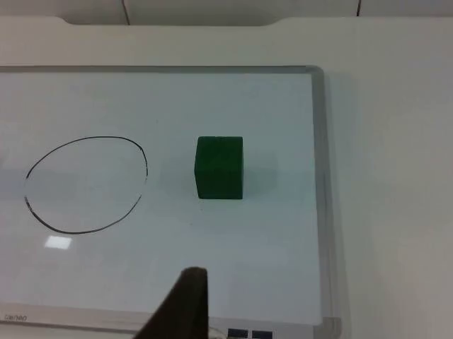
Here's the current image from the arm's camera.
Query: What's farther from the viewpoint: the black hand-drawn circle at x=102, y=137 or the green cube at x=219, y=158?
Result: the black hand-drawn circle
